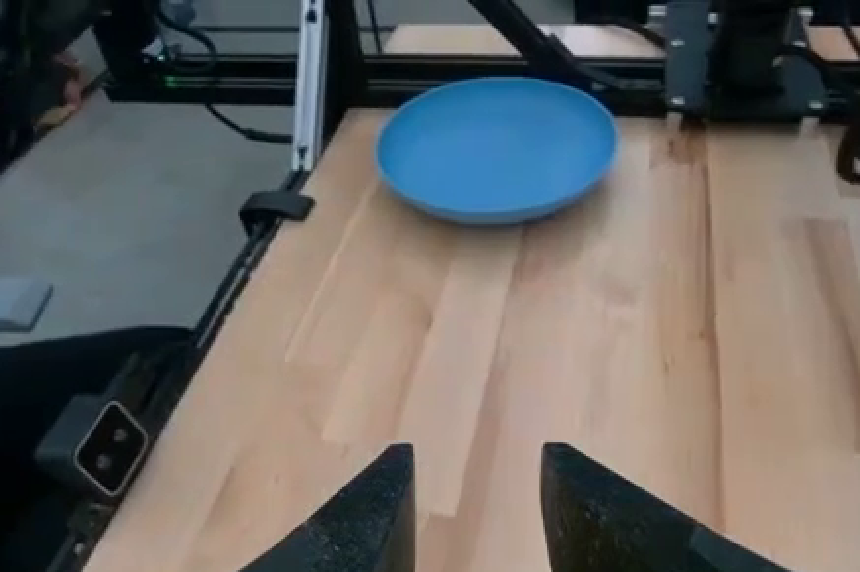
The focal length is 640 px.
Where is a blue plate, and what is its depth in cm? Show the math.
Pixel: (498, 148)
Edge pixels: (376, 151), (614, 151)
Size in pixels = 614 - 376 = 238 px
Real size ≈ 19.1 cm
Distance from the camera = focal length · real size / size in pixels = 640 · 19.1 / 238 = 51.4 cm
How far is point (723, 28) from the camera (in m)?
0.523
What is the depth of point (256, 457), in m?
0.380
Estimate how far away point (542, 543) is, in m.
0.329
